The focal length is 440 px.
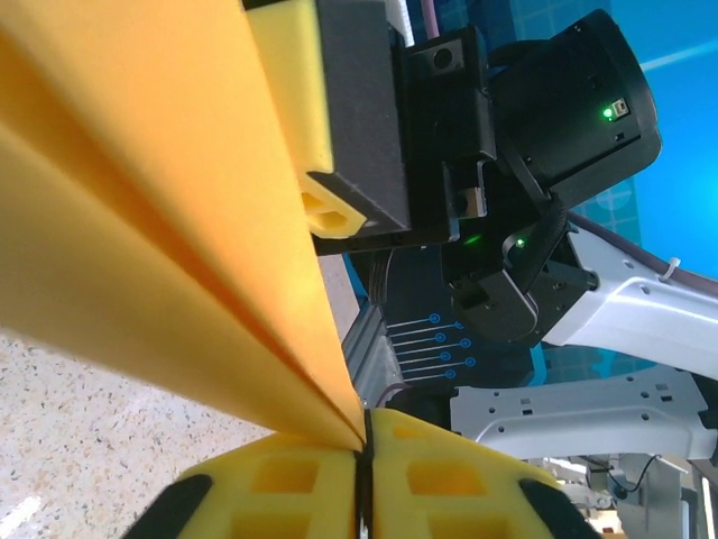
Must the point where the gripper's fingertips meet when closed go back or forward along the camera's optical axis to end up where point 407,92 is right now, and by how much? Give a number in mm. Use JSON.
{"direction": "forward", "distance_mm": 42}

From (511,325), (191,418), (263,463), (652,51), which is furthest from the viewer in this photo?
(652,51)

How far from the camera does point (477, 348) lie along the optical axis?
719mm

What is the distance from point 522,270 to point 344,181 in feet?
0.521

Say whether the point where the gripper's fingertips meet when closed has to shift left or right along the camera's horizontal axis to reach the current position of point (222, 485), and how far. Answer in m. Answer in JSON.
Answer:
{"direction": "left", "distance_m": 0.020}

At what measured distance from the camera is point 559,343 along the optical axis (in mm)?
269

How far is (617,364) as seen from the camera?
65.9cm

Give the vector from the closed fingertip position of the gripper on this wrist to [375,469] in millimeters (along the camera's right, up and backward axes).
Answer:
(1, 4, 28)

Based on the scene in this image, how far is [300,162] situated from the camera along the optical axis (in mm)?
85

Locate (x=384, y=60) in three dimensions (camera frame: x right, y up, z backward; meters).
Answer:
(0.006, 0.053, -0.110)

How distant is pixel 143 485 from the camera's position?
257 mm

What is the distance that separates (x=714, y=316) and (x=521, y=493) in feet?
0.909

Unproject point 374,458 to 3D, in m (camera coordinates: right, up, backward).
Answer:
(0.002, -0.030, -0.069)

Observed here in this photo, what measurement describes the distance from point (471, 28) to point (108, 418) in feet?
0.863

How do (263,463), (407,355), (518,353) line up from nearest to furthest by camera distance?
1. (263,463)
2. (518,353)
3. (407,355)

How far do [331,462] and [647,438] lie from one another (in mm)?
370

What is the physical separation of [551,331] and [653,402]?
6.19 inches

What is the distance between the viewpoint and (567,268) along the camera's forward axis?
23.8 centimetres

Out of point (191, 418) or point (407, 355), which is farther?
point (407, 355)

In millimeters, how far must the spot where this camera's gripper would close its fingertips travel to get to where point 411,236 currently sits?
63

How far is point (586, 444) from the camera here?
1.163ft

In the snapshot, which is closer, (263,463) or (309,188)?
(263,463)

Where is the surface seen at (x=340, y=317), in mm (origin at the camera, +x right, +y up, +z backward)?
(-25, -64, -584)

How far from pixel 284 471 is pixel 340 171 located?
0.056 m

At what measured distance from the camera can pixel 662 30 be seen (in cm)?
50.3

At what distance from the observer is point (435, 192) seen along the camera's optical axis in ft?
0.430

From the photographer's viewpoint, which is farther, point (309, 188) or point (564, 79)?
point (564, 79)
